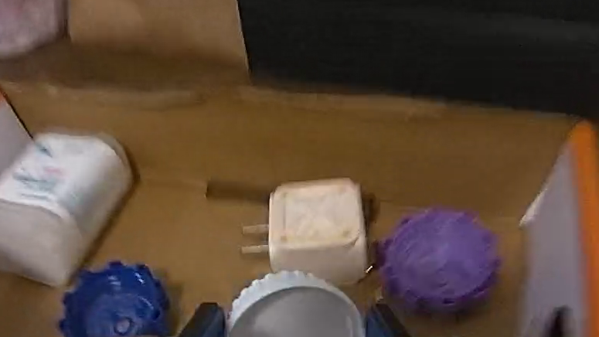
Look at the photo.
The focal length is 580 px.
Operator: i need the depth for the purple lid located at (441, 260)
Measure in centimeters. Roughly is fine.
Robot: 25 cm
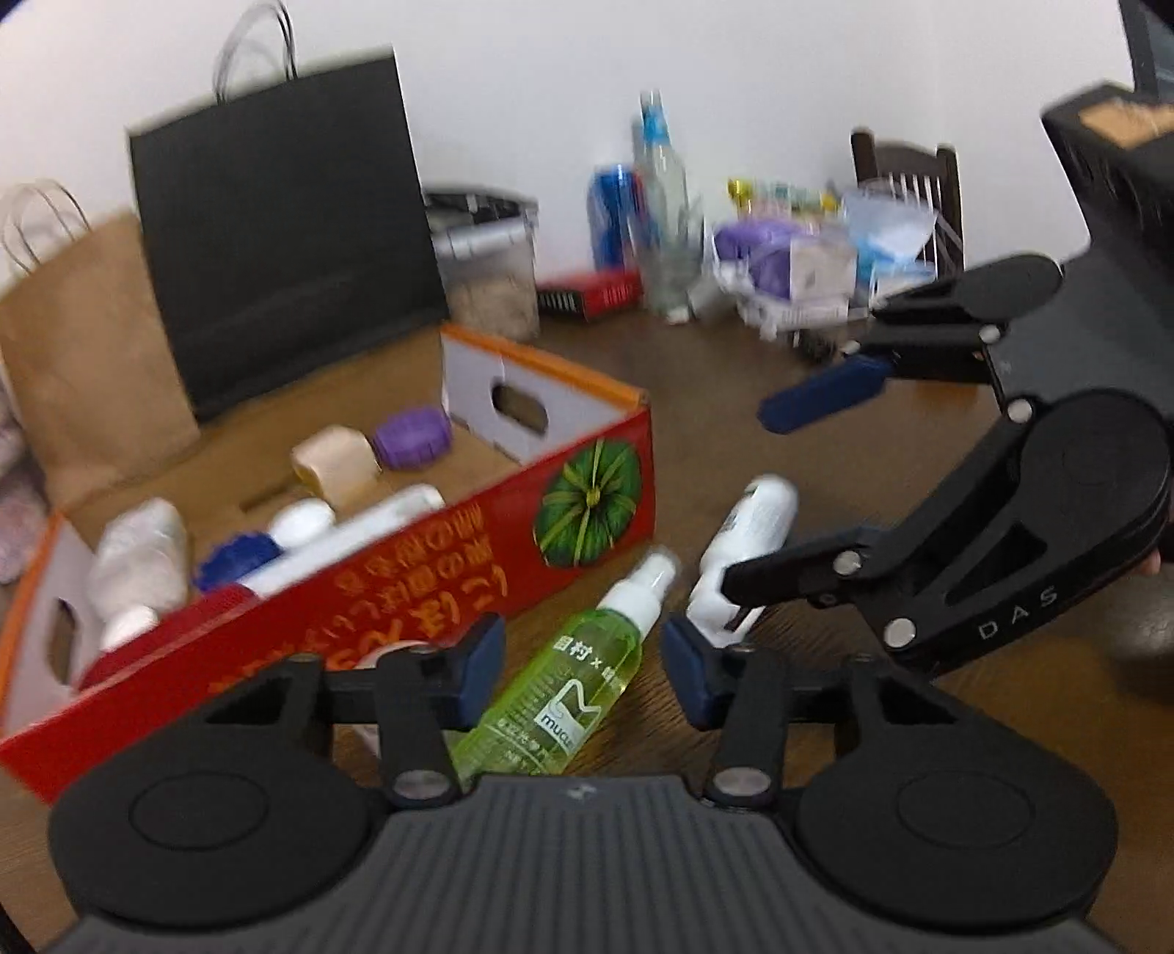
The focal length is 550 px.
Operator: i need the depth for the cardboard box located at (467, 561)
Measure in centimeters. Roughly is fine.
Robot: 20 cm
